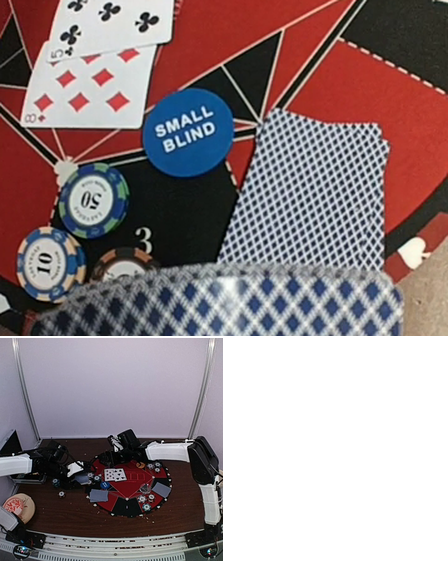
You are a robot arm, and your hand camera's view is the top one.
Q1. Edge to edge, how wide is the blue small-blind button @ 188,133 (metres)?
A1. ~0.049 metres.

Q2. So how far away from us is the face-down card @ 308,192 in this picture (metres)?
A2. ~0.195 metres.

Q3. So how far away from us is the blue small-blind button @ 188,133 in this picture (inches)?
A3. ~8.4 inches.

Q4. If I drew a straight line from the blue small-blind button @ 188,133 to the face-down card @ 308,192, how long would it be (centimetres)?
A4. ~6.8 centimetres.

